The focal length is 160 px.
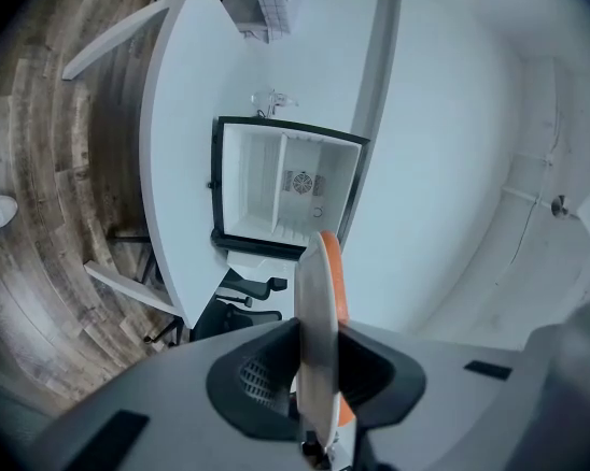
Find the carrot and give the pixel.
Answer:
(334, 268)

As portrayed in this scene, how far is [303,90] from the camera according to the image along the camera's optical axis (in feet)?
2.986

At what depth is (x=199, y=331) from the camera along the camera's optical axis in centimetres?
99.4

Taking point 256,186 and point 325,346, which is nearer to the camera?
point 325,346

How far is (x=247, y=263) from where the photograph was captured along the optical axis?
0.594m

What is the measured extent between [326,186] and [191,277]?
0.627 meters

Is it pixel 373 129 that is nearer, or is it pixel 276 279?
pixel 373 129

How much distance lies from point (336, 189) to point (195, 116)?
52.1cm

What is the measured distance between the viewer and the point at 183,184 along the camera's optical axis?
14.90 inches

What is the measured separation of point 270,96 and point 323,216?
63.2 centimetres

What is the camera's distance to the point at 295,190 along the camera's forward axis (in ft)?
2.327

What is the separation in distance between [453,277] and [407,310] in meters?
0.673

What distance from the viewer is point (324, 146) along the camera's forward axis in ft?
1.985

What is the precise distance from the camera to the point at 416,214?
1.081m

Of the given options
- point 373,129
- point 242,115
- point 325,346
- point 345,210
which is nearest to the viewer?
point 325,346

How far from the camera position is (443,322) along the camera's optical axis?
4.712ft

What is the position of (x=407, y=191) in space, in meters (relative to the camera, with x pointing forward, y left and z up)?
(1.017, -0.824, 0.328)

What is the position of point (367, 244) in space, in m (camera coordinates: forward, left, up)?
(1.231, -0.585, -0.074)

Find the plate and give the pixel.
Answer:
[311, 318]
